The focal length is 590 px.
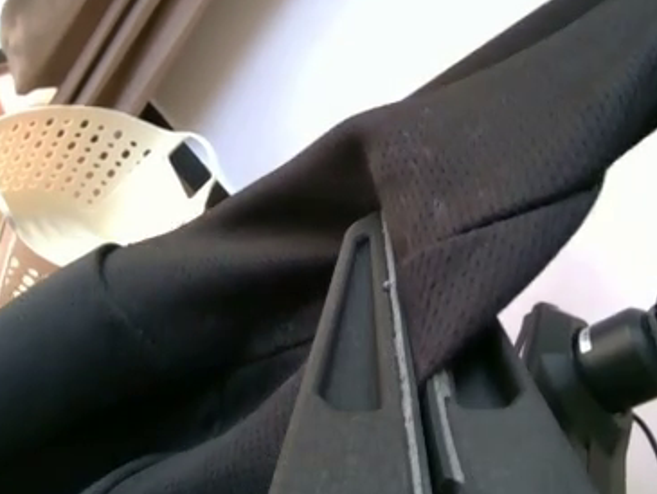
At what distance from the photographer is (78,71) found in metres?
1.352

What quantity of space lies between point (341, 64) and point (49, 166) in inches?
25.26

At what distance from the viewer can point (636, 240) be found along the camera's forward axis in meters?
1.116

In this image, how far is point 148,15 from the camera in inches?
49.23

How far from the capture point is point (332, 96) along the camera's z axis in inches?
51.10

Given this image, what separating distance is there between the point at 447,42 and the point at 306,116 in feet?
1.176

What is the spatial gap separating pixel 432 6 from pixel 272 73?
1.264ft

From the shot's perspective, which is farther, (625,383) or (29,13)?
(29,13)

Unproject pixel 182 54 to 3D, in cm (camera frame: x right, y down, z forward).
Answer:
(-34.0, -45.2, 139.8)

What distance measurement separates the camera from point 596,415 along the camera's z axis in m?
0.531

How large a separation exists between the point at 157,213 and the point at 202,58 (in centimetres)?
38.9

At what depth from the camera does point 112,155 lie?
49.34 inches

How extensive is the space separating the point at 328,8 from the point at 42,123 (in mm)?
609

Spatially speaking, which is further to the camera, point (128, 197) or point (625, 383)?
point (128, 197)

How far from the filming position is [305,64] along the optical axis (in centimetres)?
128.4

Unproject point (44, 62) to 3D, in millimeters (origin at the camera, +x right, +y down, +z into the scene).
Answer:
(-628, -410, 1326)

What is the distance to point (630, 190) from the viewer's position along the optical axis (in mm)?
1081

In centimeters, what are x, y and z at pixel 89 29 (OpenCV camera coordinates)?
(-51.6, -47.1, 129.3)

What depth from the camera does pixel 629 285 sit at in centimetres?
115.9

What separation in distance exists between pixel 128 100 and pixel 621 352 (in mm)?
1235
